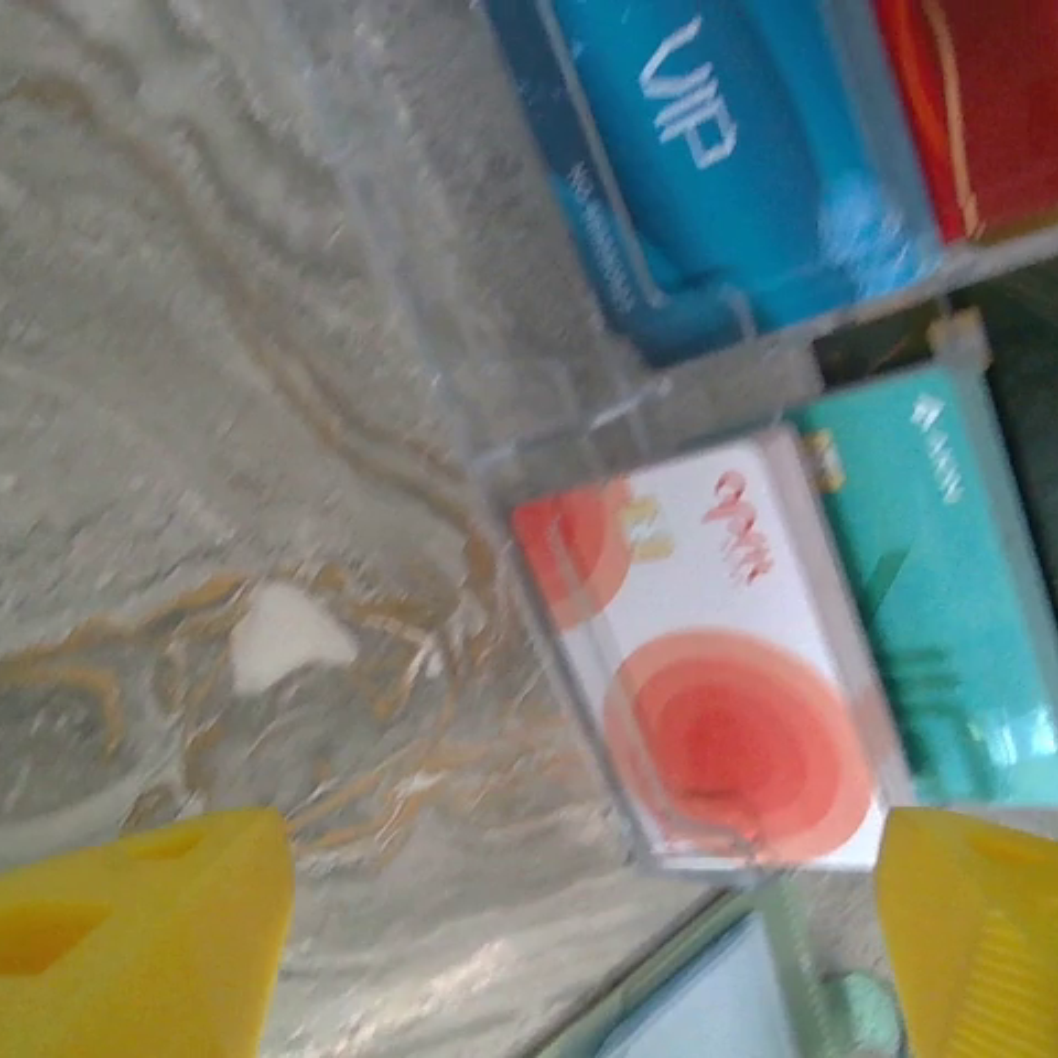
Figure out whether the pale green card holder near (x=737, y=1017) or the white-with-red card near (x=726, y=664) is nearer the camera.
white-with-red card

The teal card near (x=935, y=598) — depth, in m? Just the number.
0.153

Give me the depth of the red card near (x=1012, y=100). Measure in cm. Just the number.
13.4

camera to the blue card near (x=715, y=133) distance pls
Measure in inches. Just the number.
5.5

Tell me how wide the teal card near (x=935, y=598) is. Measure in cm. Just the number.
3.1

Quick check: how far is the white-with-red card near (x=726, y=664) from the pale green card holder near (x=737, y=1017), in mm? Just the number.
97

